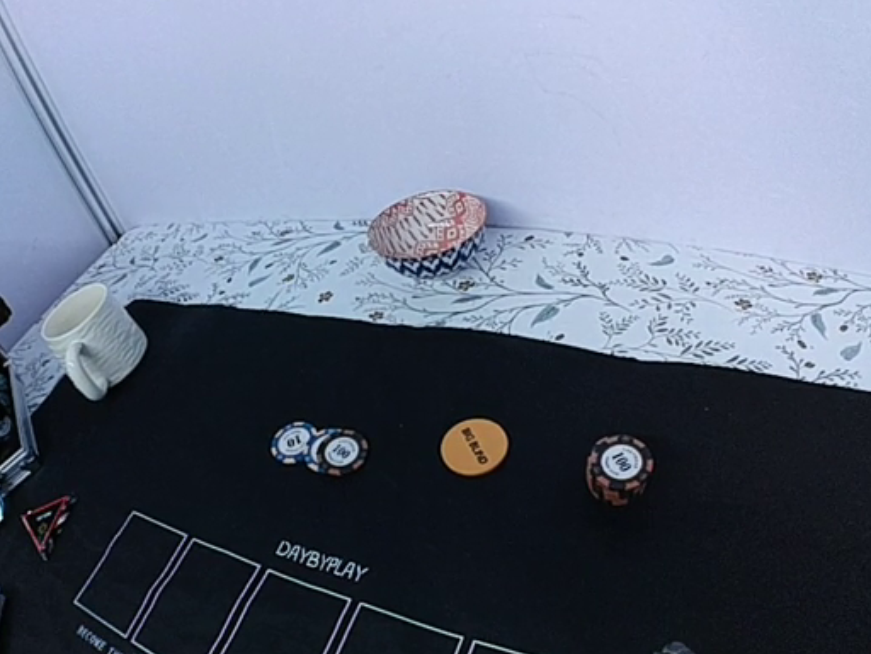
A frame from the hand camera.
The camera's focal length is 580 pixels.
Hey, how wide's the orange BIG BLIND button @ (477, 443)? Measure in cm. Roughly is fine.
approx. 5 centimetres
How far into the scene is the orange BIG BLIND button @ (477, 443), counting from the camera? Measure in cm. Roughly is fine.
approx. 41 centimetres
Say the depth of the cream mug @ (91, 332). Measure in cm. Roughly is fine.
approx. 54 centimetres
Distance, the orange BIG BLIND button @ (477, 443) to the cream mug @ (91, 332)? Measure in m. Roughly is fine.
approx. 0.41 metres
